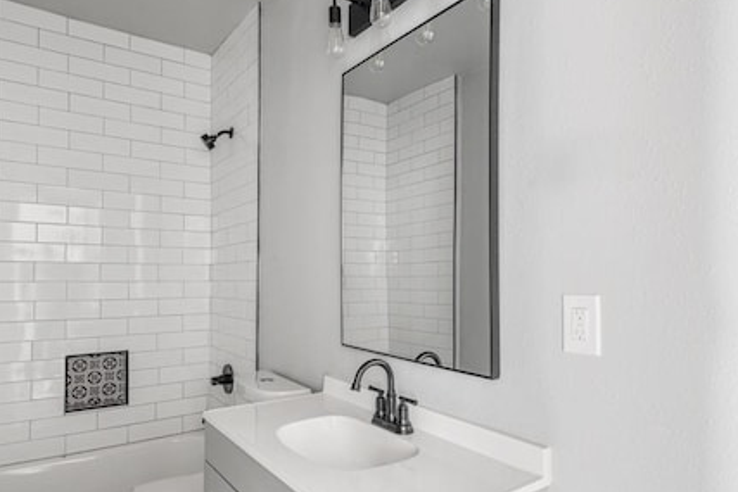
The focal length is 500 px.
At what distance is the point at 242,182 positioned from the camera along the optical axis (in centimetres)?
259

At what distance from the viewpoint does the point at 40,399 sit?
2.44 m

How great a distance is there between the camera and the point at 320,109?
77.2 inches

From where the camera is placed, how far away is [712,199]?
86cm

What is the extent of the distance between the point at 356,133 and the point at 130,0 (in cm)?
156

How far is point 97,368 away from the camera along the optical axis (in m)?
2.59

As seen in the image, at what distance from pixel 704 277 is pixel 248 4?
7.83 ft

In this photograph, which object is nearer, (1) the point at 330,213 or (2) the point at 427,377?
(2) the point at 427,377

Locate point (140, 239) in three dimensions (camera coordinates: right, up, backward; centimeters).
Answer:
(-128, 4, -276)

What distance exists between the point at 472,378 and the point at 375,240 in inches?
22.2

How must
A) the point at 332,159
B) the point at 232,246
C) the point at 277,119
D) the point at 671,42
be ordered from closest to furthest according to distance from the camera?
the point at 671,42
the point at 332,159
the point at 277,119
the point at 232,246

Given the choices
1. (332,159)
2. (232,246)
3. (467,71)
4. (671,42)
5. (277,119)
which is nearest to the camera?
(671,42)

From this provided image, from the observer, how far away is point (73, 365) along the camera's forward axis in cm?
253

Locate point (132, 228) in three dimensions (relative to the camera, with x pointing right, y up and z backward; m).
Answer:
(-1.31, 0.09, -2.73)

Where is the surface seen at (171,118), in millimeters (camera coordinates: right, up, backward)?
(-1146, 739, -2888)

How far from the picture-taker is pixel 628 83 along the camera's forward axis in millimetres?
989

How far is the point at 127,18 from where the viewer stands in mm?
2601

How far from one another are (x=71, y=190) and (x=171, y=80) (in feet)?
2.80

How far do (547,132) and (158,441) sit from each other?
2540mm

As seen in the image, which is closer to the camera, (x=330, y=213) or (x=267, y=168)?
(x=330, y=213)

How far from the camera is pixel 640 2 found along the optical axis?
98 centimetres

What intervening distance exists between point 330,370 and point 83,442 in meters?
1.61

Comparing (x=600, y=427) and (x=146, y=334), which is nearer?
(x=600, y=427)
